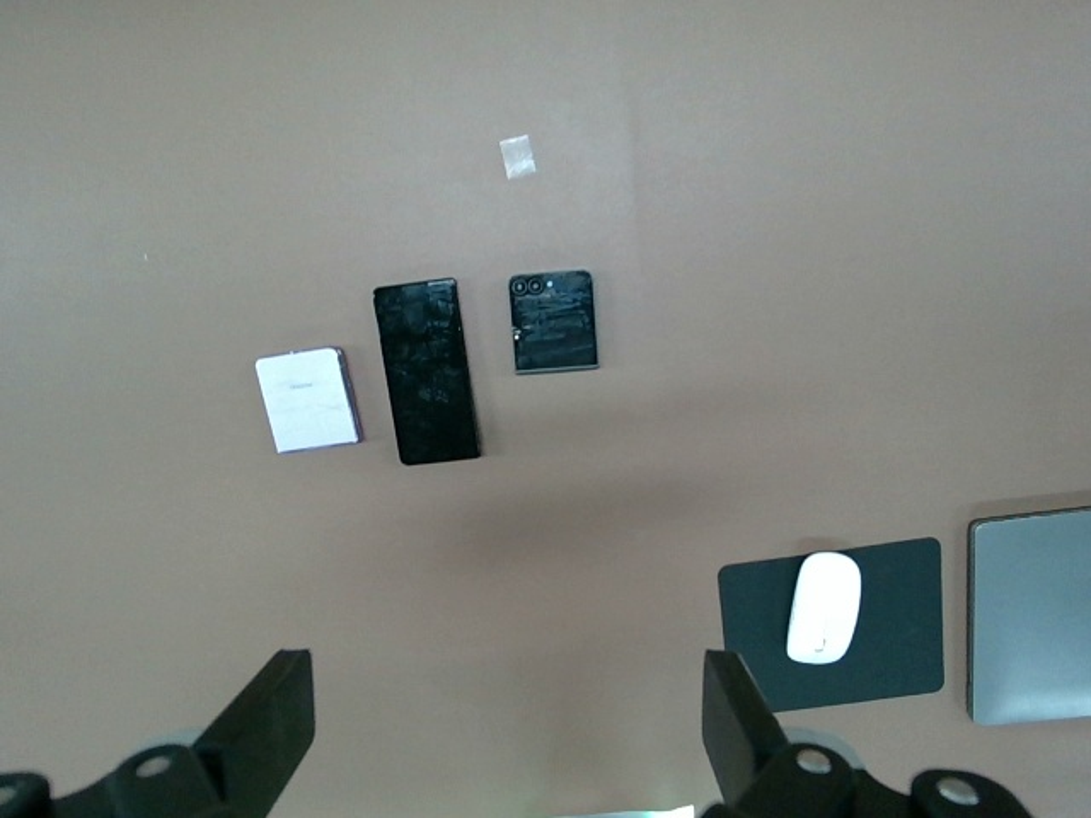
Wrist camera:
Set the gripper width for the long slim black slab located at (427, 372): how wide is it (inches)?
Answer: 2.8 in, roughly.
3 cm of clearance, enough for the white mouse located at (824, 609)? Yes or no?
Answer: no
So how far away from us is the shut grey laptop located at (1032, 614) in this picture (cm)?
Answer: Around 61.9 cm.
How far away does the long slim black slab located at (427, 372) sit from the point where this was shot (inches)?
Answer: 22.6 in.
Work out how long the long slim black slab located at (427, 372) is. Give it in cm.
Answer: It's about 15.6 cm long.
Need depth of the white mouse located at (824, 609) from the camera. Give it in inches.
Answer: Roughly 23.9 in from the viewpoint.
